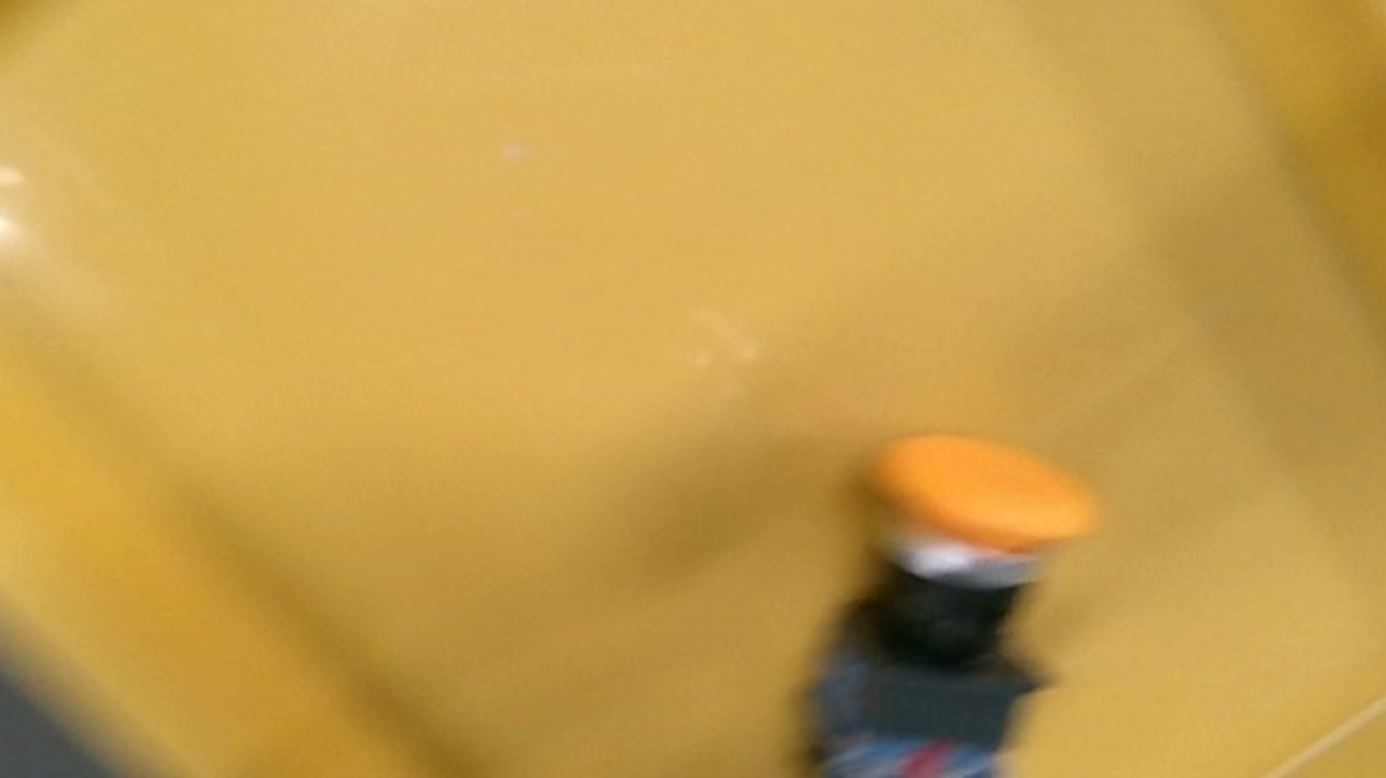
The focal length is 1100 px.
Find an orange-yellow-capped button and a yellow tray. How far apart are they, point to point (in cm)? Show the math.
Orange-yellow-capped button: pixel (975, 489), depth ≈ 19.6 cm
Yellow tray: pixel (362, 234), depth ≈ 20.5 cm
Gap across the image ≈ 12.1 cm
Depth gap = 20.5 - 19.6 = 0.9 cm
Distance = √(gap across the image² + depth gap²) = √(12.1² + 0.9²) = 12.1 cm
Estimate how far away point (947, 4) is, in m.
0.201
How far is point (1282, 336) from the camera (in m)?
0.222
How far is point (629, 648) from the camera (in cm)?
23.3
